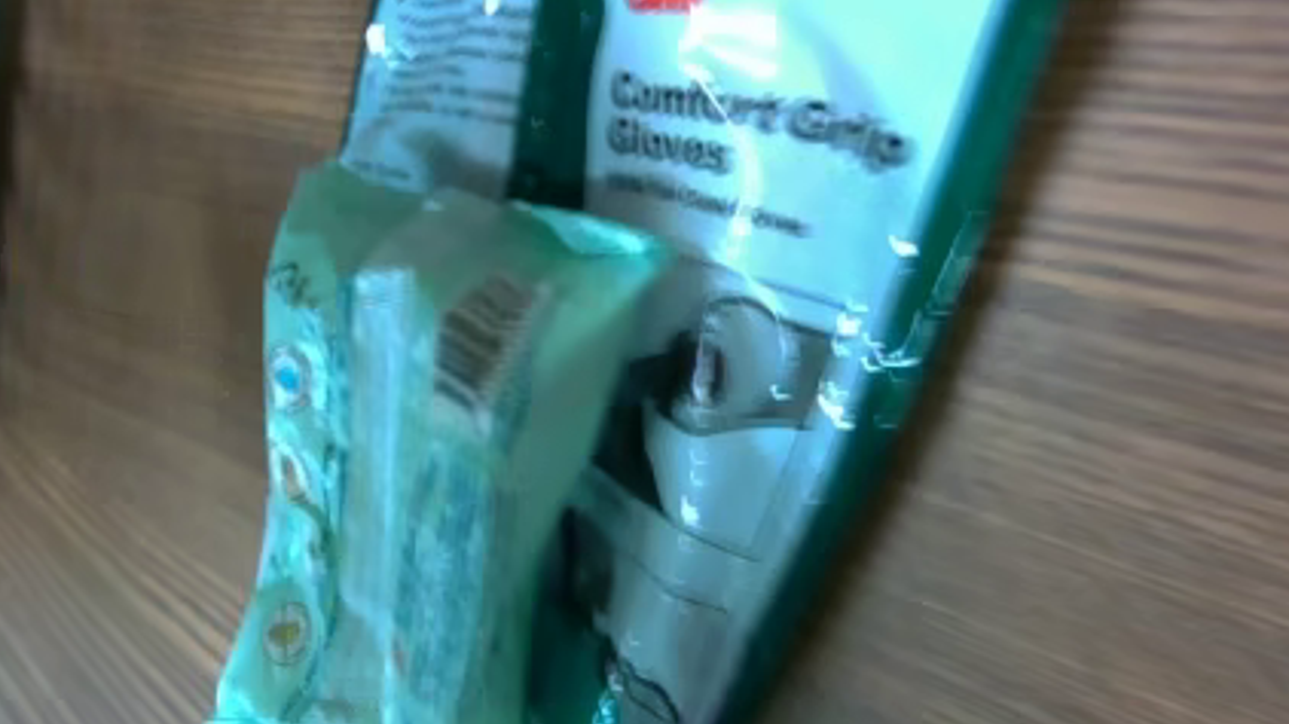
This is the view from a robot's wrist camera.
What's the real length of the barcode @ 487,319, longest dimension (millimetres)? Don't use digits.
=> Twenty-one millimetres
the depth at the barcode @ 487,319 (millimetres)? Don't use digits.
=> One hundred fifty-four millimetres
